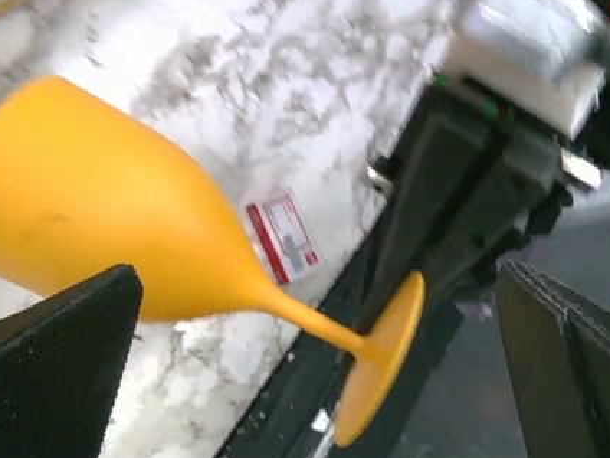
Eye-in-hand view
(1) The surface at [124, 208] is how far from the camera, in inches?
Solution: 8.8 inches.
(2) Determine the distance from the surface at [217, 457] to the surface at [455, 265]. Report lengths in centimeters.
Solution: Close to 25.8 centimeters.
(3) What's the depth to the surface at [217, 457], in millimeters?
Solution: Roughly 436 millimeters.
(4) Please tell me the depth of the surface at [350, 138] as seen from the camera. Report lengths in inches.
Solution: The surface at [350, 138] sits about 22.3 inches away.
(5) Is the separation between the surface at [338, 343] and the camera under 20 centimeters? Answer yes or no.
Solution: no
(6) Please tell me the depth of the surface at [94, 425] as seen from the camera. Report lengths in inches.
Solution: The surface at [94, 425] sits about 5.0 inches away.
